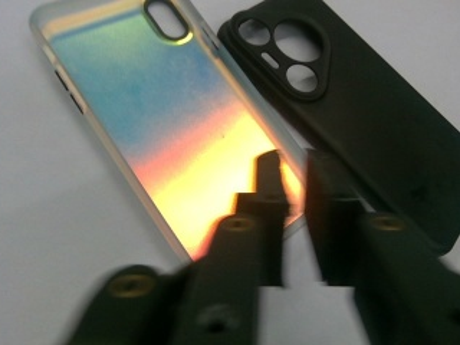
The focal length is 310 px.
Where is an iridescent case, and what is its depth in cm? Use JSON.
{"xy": [184, 124], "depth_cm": 13.6}
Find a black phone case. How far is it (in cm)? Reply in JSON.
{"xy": [364, 118], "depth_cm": 16.6}
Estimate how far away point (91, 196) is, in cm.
12.6
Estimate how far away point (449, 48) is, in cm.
22.4
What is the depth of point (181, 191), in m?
0.12
